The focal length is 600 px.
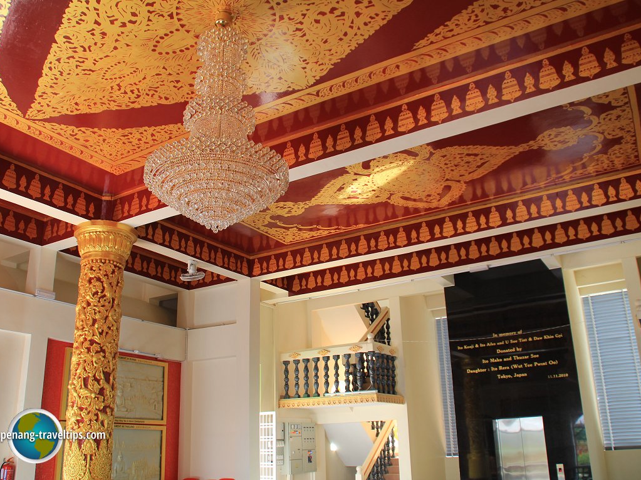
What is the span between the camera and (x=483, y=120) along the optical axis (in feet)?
16.5

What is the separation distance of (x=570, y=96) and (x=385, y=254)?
14.6 feet

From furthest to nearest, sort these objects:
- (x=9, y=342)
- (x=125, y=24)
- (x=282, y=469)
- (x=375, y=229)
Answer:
(x=282, y=469), (x=375, y=229), (x=9, y=342), (x=125, y=24)

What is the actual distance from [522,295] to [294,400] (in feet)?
15.7

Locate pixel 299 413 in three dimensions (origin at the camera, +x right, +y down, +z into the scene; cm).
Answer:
(-45, 364, 1246)

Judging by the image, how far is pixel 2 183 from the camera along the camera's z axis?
6062 millimetres

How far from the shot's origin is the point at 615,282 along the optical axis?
11.3m

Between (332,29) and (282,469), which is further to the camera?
(282,469)

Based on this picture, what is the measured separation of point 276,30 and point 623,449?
9880 millimetres

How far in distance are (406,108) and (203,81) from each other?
6.11 ft

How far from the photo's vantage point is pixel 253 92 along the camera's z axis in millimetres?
5319

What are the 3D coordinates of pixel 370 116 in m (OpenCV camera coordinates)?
(0.45, -1.14, 5.49)

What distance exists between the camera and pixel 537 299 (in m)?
10.3

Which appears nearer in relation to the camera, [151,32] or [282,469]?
[151,32]

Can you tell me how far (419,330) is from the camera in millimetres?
12897

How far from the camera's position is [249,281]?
31.6 ft

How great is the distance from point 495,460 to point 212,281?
565cm

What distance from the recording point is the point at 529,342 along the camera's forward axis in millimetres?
10177

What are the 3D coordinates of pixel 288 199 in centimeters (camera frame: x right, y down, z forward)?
(-41, -52, 773)

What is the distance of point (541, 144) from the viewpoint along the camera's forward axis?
6.60 metres

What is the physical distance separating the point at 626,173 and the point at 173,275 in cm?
687

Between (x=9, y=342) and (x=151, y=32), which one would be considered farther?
(x=9, y=342)

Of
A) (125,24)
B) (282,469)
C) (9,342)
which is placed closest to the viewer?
(125,24)
